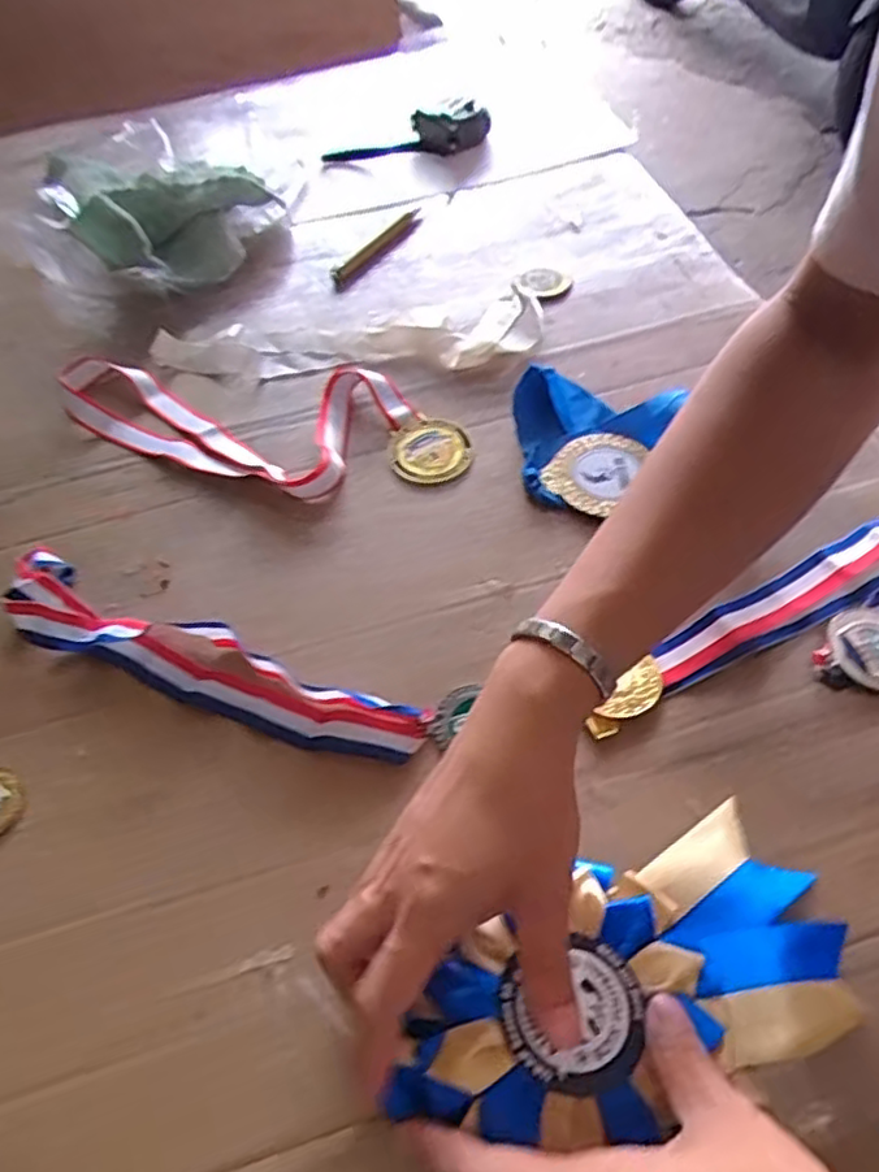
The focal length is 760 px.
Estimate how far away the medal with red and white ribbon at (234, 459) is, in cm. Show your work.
Edge pixels: (80, 425), (470, 439)
True size ~ 28.5 cm
Size in the image = sqrt((470 - 80)**2 + (439 - 425)**2) = 390 px
Depth = focal length * true size / size in the image = 760 * 28.5 / 390 = 55.5 cm
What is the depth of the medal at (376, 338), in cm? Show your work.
Edge pixels: (158, 366), (543, 309)
True size ~ 31.0 cm
Size in the image = sqrt((543 - 158)**2 + (366 - 309)**2) = 389 px
Depth = focal length * true size / size in the image = 760 * 31.0 / 389 = 60.6 cm
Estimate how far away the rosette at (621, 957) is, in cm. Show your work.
Edge pixels: (390, 1121), (815, 875)
True size ~ 21.2 cm
Size in the image = sqrt((815 - 390)**2 + (1121 - 875)**2) = 491 px
Depth = focal length * true size / size in the image = 760 * 21.2 / 491 = 32.8 cm
